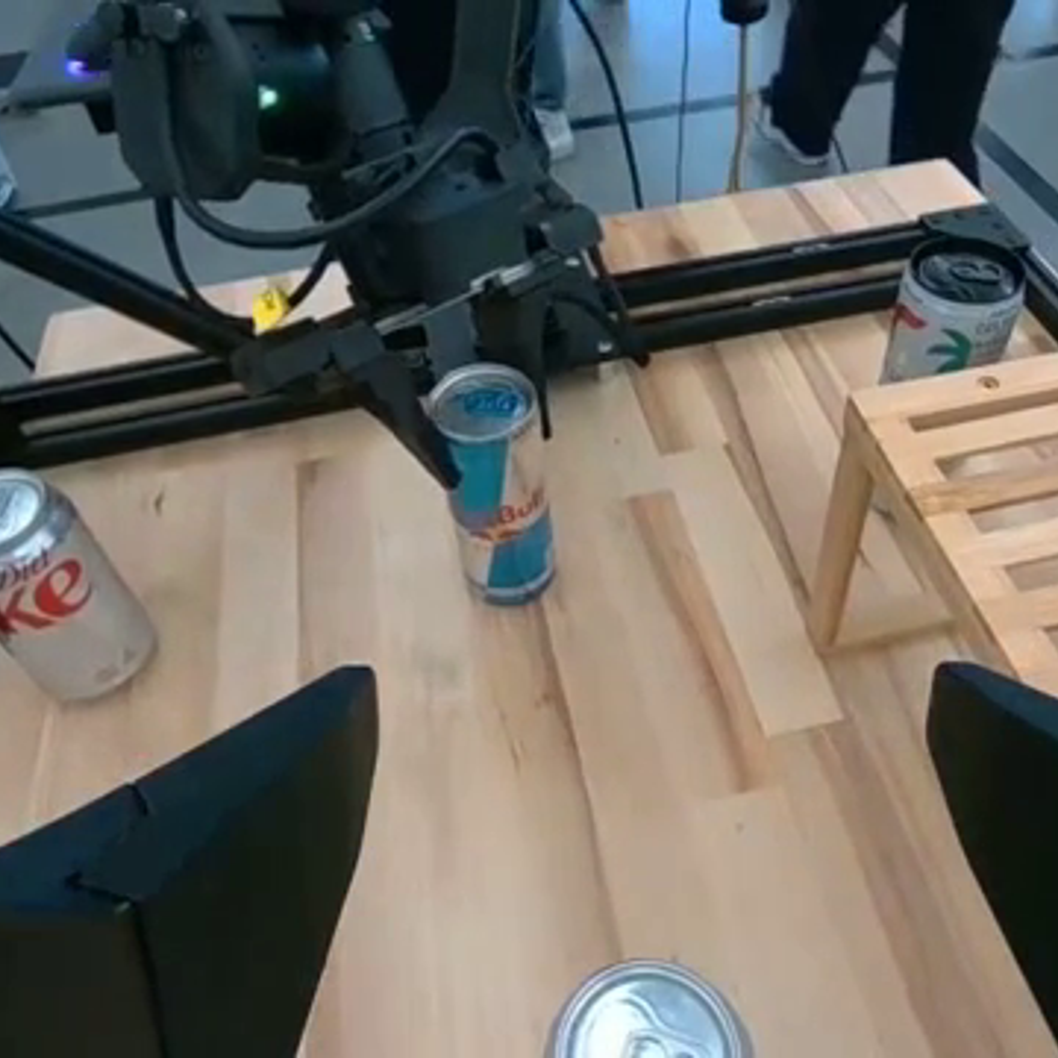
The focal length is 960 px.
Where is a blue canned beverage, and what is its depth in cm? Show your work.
Location: (480, 401)
Edge pixels: (447, 494), (541, 473)
Size in the image = √((541 - 447)² + (494 - 473)²) = 96 px
True size ≈ 4.8 cm
Distance from the camera = focal length · true size / size in the image = 960 · 4.8 / 96 = 48.0 cm
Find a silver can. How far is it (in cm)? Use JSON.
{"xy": [24, 562], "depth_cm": 44.0}
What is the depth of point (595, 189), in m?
2.418
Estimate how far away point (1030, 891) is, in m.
0.087
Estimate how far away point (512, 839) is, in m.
0.450
